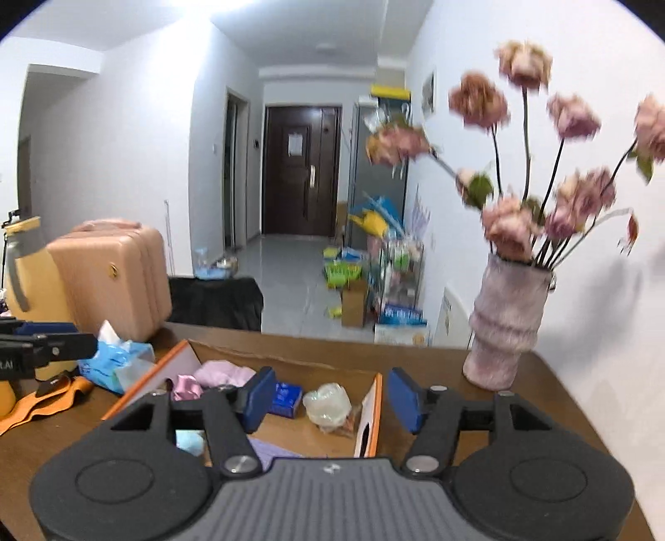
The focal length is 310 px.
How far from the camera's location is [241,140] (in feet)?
11.517

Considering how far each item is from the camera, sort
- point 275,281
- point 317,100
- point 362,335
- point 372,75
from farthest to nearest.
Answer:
1. point 317,100
2. point 372,75
3. point 275,281
4. point 362,335

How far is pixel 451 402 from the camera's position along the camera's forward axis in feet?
0.280

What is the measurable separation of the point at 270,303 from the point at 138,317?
2049 millimetres

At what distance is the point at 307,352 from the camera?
1.957ft

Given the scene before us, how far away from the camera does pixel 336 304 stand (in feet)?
8.394

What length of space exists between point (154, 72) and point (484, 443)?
3.392 metres

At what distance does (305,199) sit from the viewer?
4.494m

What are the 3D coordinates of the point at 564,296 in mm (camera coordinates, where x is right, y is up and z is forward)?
(510, 9, 544)

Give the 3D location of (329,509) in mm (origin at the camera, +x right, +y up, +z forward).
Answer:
(-1, -36, 44)

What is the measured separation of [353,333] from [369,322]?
0.178 meters

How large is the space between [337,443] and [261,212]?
464.5 centimetres

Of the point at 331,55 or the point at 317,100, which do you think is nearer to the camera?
the point at 331,55

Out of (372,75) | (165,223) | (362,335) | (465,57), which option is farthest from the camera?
(372,75)

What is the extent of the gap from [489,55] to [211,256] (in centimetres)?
308.3

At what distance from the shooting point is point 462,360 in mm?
589

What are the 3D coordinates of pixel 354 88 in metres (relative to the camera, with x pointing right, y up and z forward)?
(0.301, 3.092, 3.753)

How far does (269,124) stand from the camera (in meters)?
4.053

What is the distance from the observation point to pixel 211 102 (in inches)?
95.93

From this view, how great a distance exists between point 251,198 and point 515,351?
428.6 cm

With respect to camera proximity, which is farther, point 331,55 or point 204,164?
point 331,55

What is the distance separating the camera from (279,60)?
3.172 metres

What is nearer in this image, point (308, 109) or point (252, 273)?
point (252, 273)
